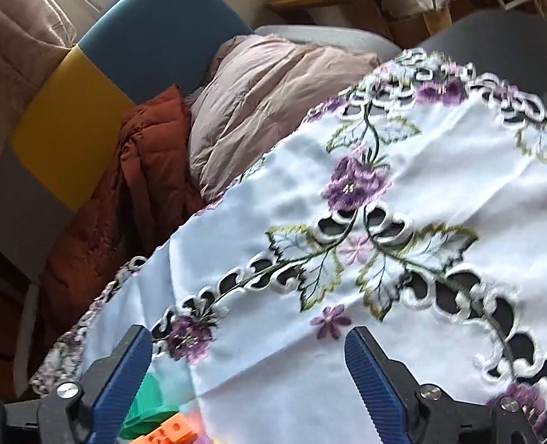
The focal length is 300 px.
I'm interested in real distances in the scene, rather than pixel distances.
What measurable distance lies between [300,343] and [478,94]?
0.942ft

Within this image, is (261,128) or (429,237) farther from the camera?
(261,128)

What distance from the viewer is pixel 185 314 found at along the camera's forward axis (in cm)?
28.1

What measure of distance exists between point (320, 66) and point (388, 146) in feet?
0.730

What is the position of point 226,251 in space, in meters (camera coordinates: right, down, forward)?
(-0.047, 0.030, 0.302)

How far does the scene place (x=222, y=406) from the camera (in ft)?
0.668

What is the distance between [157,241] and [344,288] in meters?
0.436

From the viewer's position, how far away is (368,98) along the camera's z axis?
0.316 meters

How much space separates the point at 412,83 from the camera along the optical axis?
29.0 cm

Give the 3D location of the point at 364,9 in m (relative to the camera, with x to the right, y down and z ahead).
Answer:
(0.245, -0.549, 0.612)

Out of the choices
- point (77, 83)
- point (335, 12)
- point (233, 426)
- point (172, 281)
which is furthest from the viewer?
point (335, 12)

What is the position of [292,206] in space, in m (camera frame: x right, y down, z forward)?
(0.018, -0.014, 0.287)

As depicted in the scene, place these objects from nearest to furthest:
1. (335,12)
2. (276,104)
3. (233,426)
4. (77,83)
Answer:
(233,426) < (276,104) < (77,83) < (335,12)

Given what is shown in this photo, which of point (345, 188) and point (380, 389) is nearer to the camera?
point (380, 389)

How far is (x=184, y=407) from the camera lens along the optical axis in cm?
21.8

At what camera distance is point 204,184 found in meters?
0.500

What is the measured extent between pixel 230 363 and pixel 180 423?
66 millimetres

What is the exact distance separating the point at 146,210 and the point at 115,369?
1.659ft

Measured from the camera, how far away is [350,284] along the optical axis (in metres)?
0.212

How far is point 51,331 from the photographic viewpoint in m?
0.686

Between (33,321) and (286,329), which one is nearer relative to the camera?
(286,329)

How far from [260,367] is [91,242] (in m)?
0.596

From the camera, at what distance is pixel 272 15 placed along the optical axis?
939 millimetres
